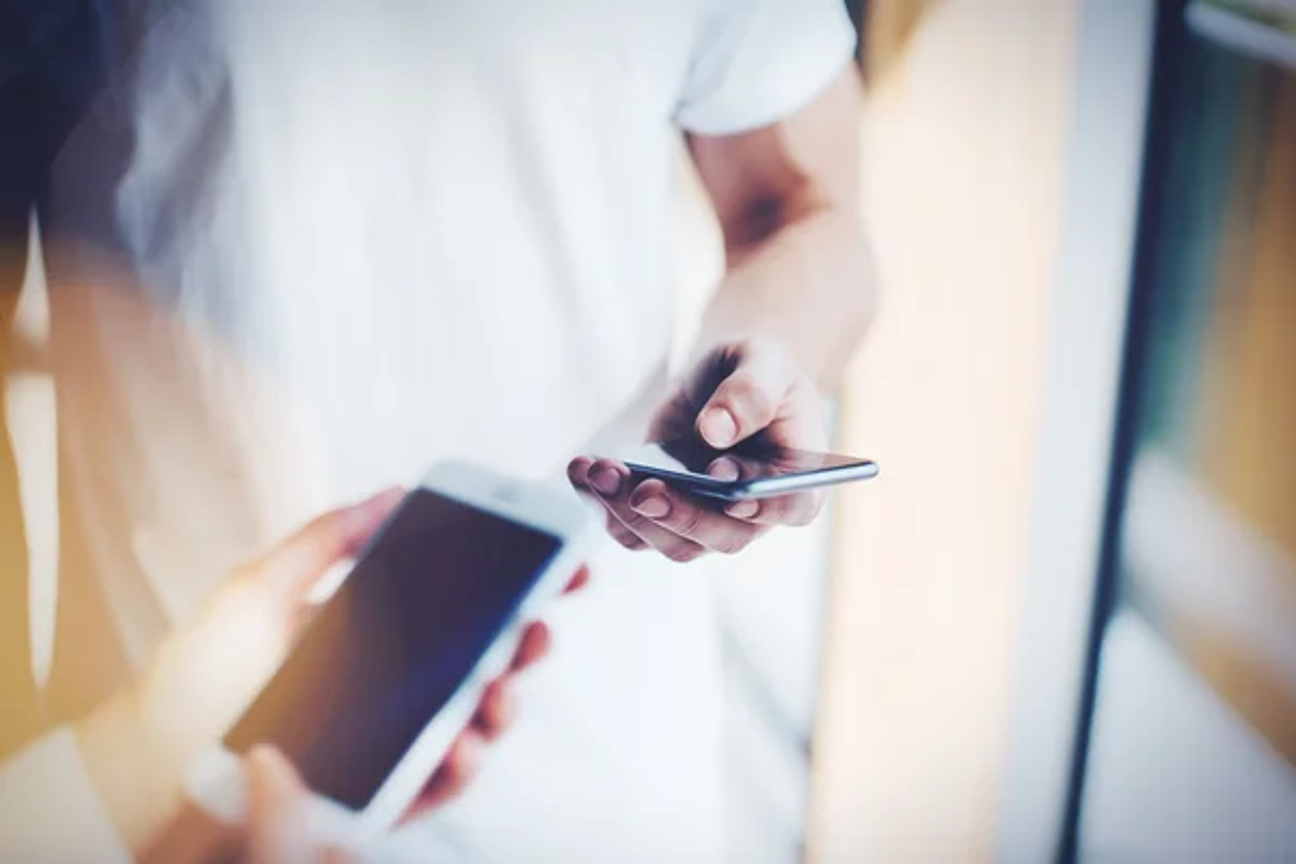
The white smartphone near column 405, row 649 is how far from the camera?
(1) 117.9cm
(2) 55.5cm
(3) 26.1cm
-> (2)
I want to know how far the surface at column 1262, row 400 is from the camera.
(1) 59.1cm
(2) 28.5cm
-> (1)
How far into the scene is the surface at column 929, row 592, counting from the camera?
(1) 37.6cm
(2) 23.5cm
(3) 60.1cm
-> (3)
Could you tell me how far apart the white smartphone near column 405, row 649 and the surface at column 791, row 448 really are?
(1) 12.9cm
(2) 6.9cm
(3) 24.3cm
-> (1)
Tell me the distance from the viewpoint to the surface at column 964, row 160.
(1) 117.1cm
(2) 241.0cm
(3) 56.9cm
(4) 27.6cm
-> (3)
